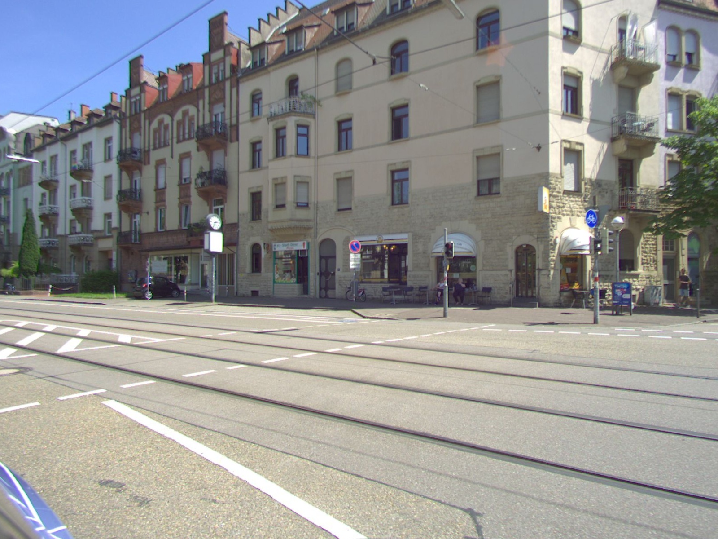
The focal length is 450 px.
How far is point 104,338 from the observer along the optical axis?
38.6 feet

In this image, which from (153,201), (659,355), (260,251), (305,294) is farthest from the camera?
(153,201)

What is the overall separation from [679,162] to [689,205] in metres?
2.25

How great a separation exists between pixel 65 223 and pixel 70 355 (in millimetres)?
47568

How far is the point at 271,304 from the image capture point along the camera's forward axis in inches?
1057

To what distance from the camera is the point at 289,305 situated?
25.8 metres

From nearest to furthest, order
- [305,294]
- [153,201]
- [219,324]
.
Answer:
[219,324]
[305,294]
[153,201]

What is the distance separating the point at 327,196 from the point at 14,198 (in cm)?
4978

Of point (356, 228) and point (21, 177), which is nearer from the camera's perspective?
point (356, 228)

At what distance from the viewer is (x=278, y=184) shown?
91.7ft

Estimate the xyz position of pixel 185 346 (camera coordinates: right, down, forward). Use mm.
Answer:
(-3893, 1678, 10219)

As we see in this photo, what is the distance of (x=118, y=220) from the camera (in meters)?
41.8

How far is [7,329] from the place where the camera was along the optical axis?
1460 centimetres

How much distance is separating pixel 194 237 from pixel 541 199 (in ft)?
85.4

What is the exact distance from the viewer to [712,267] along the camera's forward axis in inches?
895

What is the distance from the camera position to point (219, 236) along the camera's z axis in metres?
26.9

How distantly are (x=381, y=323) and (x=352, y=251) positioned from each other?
31.5ft

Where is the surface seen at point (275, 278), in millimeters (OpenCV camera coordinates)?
(-5455, 574, 29562)

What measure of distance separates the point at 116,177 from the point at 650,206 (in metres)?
42.2

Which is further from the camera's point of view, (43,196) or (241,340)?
(43,196)

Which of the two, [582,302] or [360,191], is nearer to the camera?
[582,302]

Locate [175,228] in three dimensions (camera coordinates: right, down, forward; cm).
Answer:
(-1476, -316, 3656)

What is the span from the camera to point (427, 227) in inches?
908
